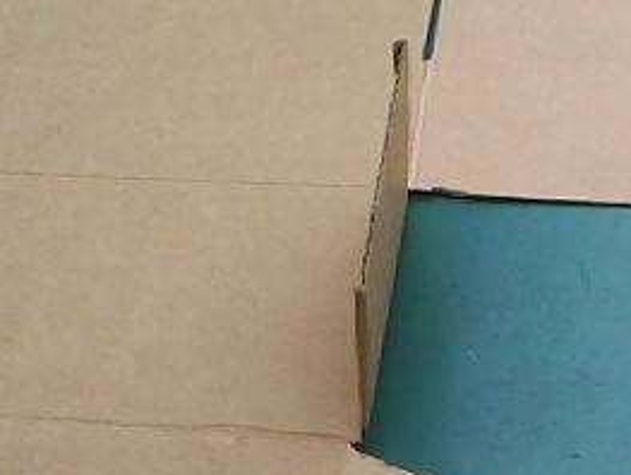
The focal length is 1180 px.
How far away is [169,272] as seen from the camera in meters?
0.42

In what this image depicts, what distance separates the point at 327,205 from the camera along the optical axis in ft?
1.40

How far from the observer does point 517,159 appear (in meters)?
0.42

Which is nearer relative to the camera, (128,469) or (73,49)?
(128,469)

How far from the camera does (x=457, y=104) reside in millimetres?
440

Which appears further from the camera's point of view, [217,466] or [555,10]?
[555,10]

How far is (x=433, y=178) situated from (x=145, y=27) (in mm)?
142

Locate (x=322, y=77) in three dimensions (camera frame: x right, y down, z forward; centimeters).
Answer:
(0.3, -6.1, 45.9)

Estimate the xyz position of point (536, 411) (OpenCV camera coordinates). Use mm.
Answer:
(69, 55, 367)

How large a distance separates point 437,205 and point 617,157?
2.61 inches

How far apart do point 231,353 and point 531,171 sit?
123 mm

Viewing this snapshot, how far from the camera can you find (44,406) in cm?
40.4

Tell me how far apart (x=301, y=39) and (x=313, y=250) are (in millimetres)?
99

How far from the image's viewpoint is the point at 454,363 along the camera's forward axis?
0.38 metres

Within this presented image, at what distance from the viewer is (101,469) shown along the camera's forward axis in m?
0.39

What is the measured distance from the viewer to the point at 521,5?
461 mm

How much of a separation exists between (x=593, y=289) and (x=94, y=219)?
181 mm

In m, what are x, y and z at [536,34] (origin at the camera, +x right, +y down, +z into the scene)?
(0.084, -0.078, 0.451)

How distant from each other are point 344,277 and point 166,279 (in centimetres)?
6.2

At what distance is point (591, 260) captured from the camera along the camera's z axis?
0.39m
